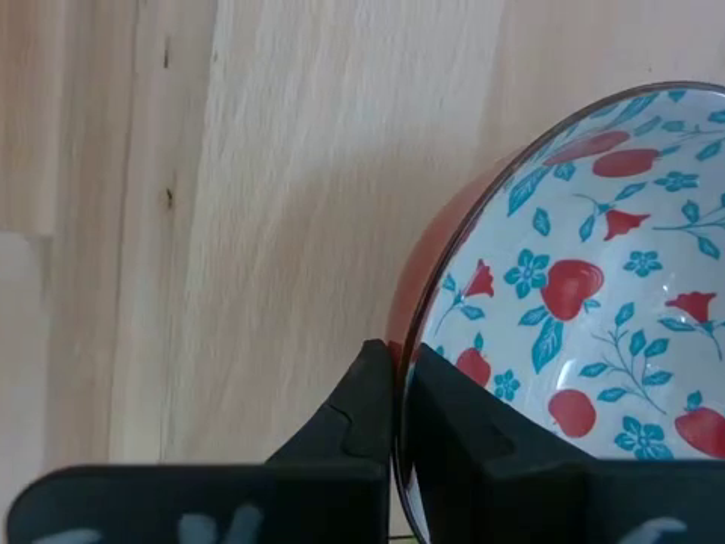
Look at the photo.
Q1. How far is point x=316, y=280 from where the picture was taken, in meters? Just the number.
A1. 0.162

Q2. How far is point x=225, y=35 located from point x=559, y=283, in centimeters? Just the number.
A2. 12.4

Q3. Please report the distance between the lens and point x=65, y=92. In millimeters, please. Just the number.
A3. 252

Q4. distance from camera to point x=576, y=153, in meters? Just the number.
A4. 0.129

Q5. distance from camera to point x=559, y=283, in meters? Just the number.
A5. 0.153

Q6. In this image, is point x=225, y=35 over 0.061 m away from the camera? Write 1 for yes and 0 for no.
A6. 1

